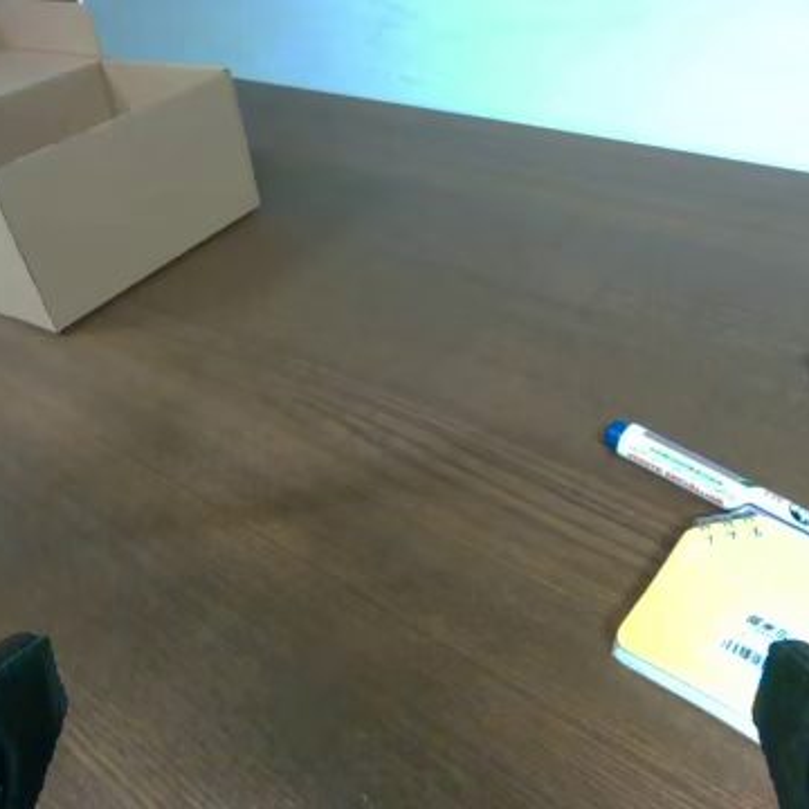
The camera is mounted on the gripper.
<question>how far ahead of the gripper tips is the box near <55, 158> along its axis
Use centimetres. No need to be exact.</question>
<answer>35 cm ahead.</answer>
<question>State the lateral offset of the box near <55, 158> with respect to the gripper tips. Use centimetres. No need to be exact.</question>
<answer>Maybe 20 cm to the left.</answer>
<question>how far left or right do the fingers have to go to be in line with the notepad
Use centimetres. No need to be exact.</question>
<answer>12 cm to the right, more or less.</answer>
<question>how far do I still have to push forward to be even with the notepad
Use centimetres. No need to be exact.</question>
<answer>14 cm in the pointing direction.</answer>
